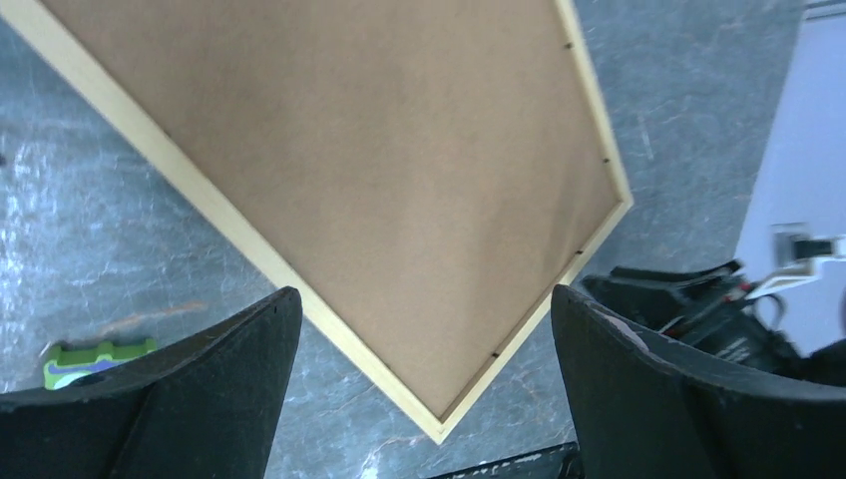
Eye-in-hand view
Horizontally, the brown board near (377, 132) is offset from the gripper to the left.
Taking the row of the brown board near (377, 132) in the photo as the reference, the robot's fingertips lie below it.
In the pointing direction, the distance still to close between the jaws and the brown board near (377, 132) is 6.9 inches.
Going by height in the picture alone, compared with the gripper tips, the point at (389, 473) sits lower.
